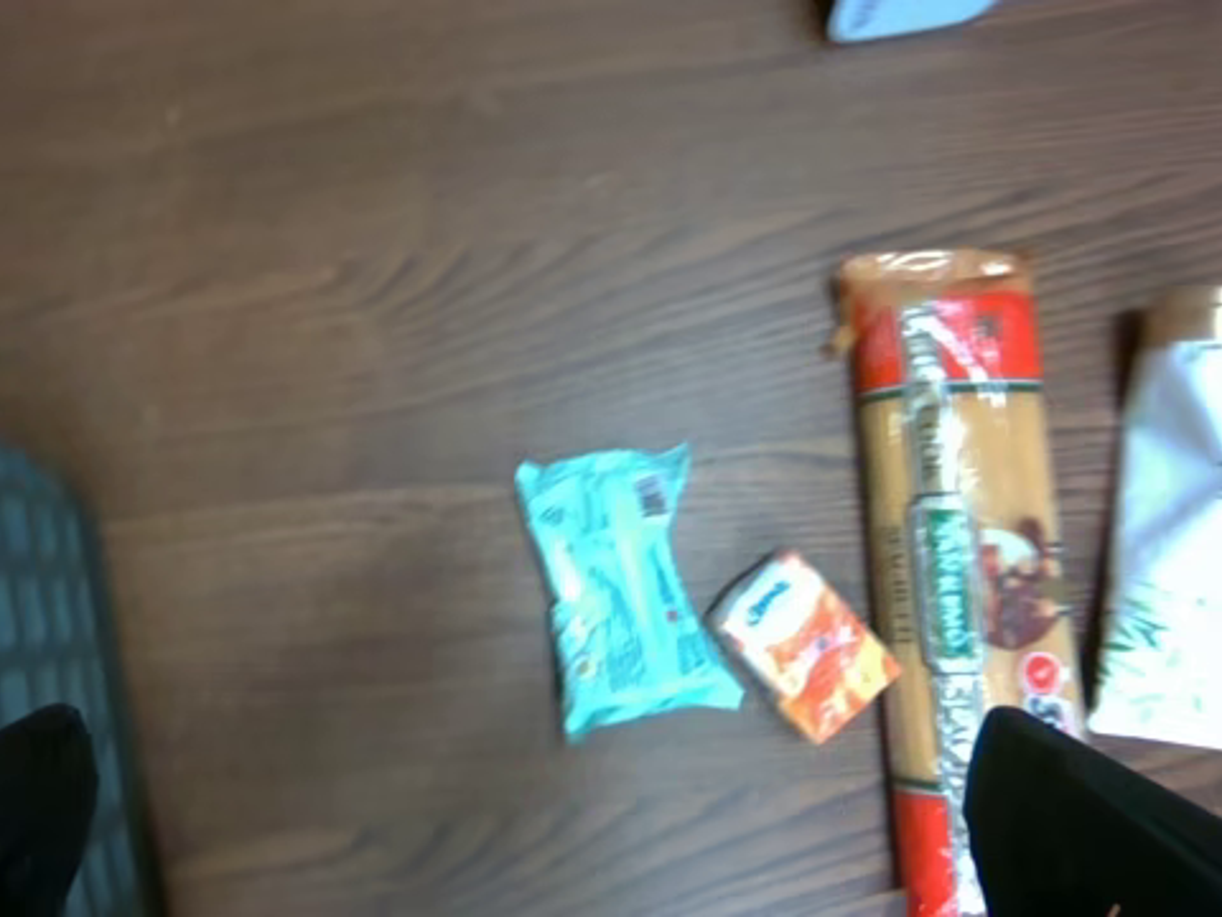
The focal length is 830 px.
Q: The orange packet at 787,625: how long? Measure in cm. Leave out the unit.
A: 7.5
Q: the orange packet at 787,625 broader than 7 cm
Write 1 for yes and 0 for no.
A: 0
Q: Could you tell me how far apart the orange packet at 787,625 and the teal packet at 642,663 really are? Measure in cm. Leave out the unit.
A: 6.9
